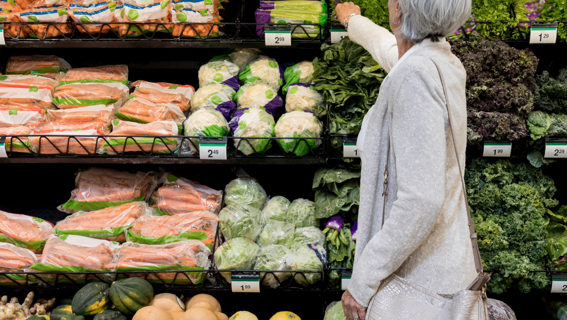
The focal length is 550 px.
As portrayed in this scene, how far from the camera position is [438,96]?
1.46 metres

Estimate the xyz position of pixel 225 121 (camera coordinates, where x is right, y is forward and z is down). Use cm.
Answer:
(-27, 250, -17)

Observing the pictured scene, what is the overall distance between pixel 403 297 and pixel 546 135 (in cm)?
125

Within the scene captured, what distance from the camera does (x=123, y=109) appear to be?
100 inches

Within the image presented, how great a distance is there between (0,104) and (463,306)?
7.23ft

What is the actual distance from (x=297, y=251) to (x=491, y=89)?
1.08 metres

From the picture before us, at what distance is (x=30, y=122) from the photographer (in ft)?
8.23

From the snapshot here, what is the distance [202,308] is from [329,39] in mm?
1322

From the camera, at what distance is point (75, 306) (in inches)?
91.2

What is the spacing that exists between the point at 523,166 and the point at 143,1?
1888 millimetres

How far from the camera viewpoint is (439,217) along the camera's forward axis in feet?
5.10

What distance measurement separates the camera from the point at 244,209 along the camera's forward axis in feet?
8.62

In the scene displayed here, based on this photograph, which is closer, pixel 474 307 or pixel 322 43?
pixel 474 307

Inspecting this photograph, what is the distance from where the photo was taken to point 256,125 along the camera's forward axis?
2.43 meters

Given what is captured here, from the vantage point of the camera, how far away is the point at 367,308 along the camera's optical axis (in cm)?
160

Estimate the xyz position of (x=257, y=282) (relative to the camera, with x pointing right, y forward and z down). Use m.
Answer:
(-0.11, 2.33, 0.51)

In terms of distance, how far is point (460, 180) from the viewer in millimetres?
1597

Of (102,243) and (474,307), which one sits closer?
(474,307)

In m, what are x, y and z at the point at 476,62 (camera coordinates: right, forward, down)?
(0.82, 2.44, -0.42)

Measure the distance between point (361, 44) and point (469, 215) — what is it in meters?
0.91

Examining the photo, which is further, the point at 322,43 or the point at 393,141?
the point at 322,43
